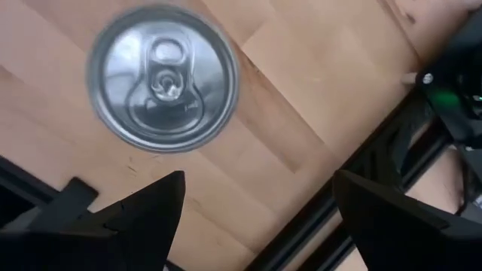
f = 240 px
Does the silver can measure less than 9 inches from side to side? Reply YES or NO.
YES

